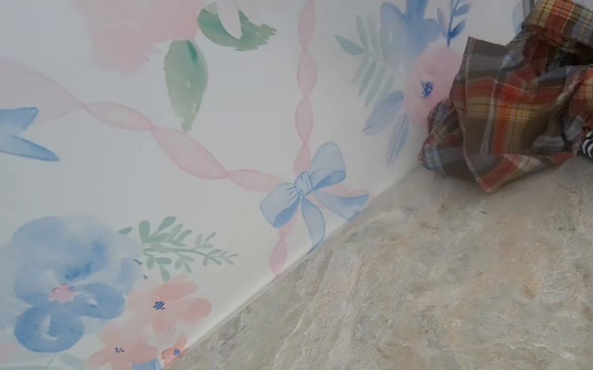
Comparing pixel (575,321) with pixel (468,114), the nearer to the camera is pixel (575,321).
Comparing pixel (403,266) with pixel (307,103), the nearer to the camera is pixel (403,266).
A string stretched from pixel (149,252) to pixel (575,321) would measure 18.9 in.
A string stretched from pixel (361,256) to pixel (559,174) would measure 11.1 in.
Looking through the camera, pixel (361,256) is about 21.7 in away.
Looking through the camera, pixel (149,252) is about 21.7 in away.
